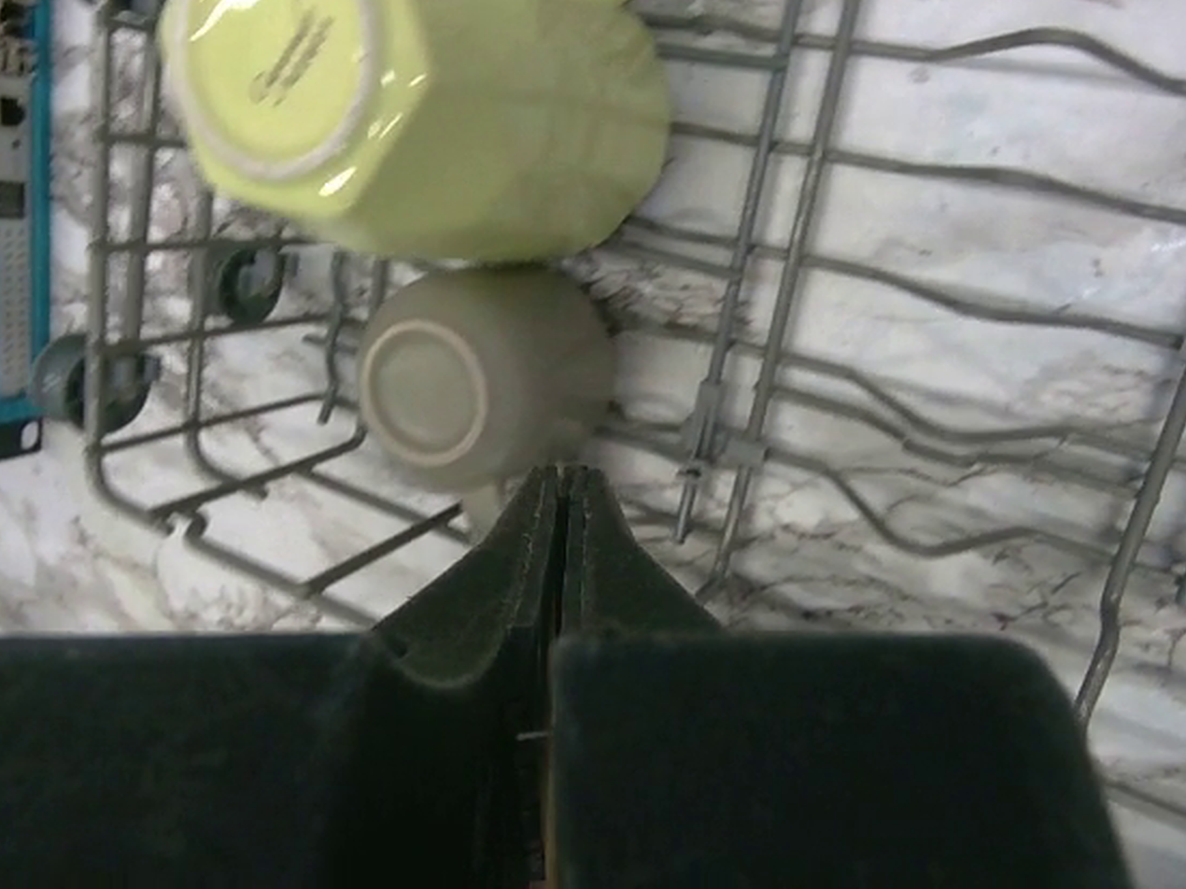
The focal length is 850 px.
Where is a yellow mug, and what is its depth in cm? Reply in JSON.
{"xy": [407, 87], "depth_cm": 15.4}
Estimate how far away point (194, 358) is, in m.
0.267
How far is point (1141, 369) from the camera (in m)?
0.213
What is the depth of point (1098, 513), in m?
0.223
